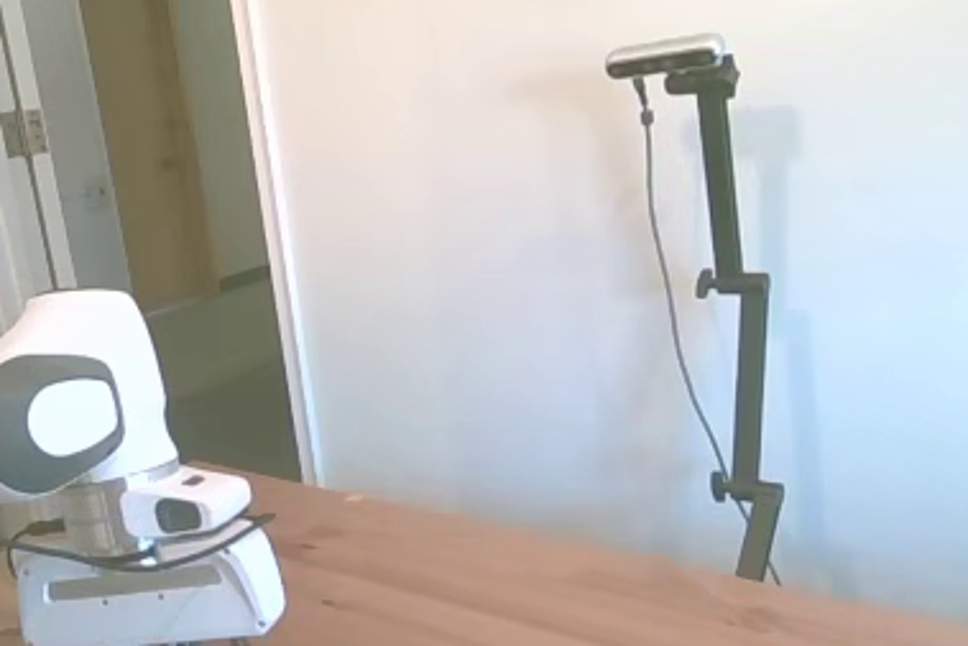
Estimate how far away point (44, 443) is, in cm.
60.1
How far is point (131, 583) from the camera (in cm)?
70.9
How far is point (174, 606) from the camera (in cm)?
69.8
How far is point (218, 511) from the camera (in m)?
0.665
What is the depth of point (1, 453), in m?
0.588
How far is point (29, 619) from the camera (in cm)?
73.6
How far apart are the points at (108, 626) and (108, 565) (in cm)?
5.3
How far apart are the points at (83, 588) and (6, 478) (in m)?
0.160
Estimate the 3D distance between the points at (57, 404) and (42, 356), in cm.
3.4
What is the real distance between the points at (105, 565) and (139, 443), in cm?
9.0
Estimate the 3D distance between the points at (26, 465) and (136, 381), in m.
0.111
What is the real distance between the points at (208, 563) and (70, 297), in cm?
20.2
